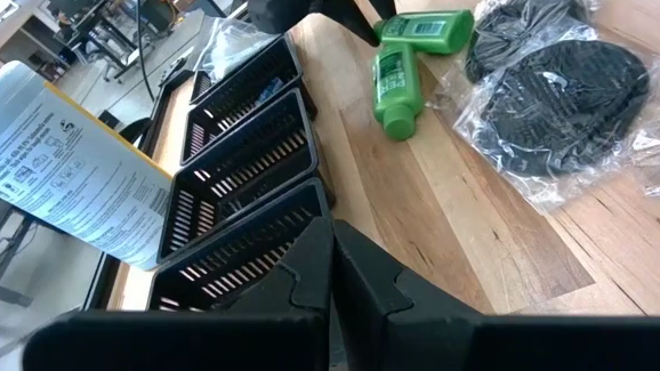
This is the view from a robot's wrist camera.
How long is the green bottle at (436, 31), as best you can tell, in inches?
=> 3.3 inches
